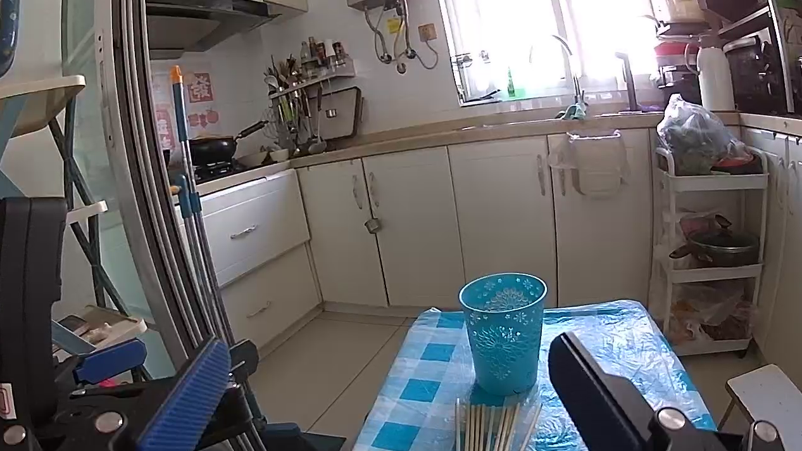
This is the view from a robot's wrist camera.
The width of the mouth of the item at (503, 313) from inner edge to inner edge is 124 mm.
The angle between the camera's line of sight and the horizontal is 14°.
